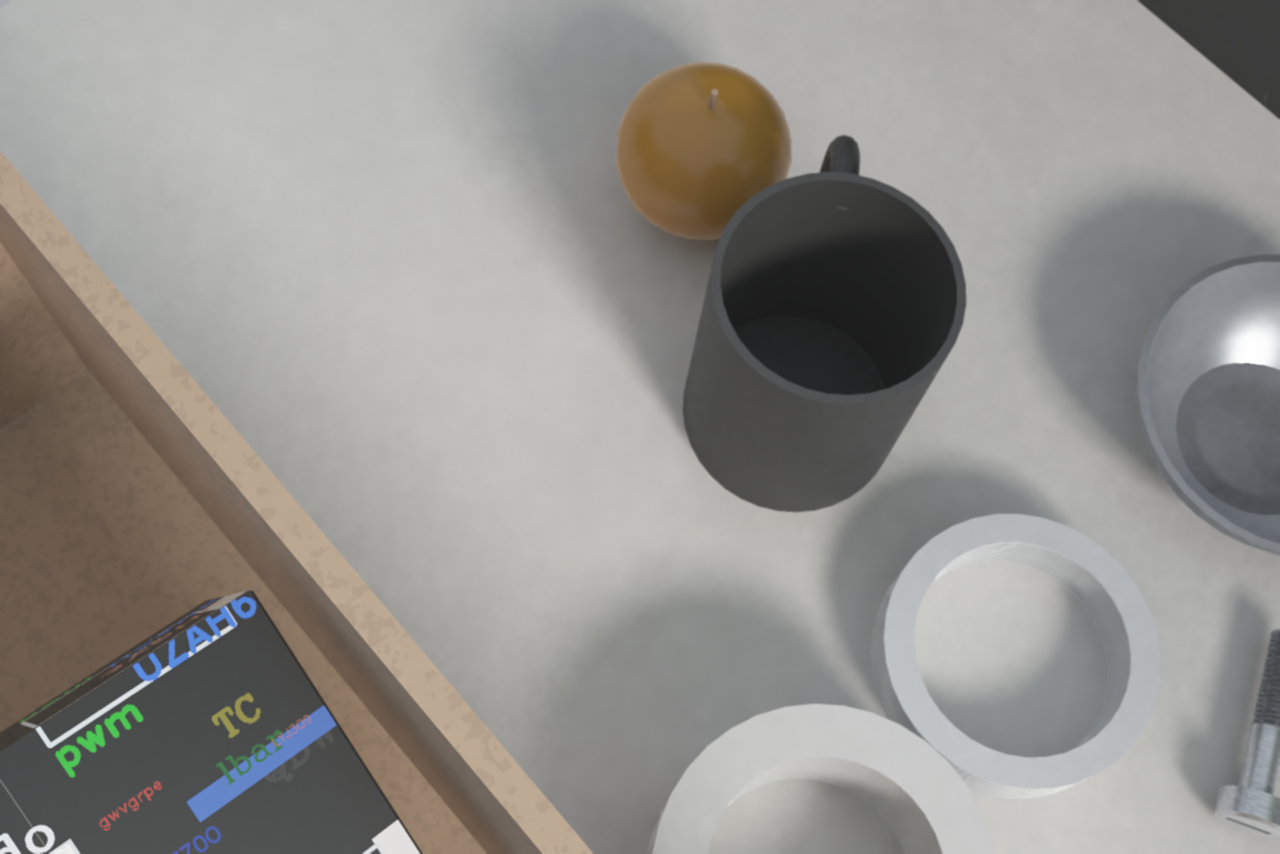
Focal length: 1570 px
Operator: Depth order question: does point (261, 580) come after point (1088, 70) going away from the camera?
Robot: no
Operator: how far away is the mug at (820, 323) from the camera in this shot
(in centimetres)
Robot: 60.7
Operator: Next, the distance between the mug at (820, 323) and point (958, 780). (in centimetres)
Robot: 18.8
Operator: What's the depth to point (744, 447) (centimetres)?
Robot: 54.0
Operator: closest to cam between point (712, 7) and point (958, 780)?
Robot: point (958, 780)
Operator: I'd like the distance from the camera to point (916, 289). (in centimetres)
Robot: 53.8
Operator: How far away does point (231, 798) sit from the point where this was shot (centimetres)?
Robot: 36.2
